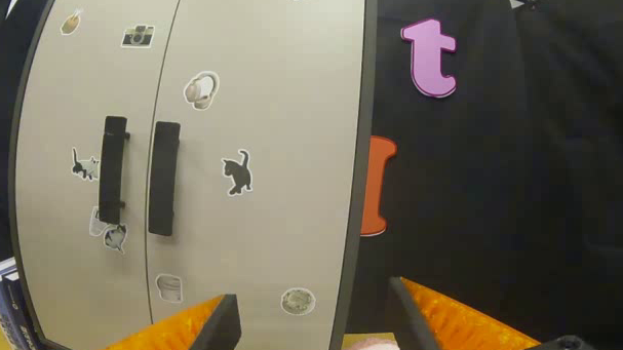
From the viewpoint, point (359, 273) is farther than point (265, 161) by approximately 54.8 cm.
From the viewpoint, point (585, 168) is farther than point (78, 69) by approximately 38.2 cm.
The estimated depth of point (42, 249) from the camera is 37.8 cm.
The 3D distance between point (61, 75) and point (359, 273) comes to 92.9 cm.
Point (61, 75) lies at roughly 37.0 cm from the camera.
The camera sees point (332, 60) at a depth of 40.6 cm.
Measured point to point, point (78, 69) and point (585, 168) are 126.4 cm apart.
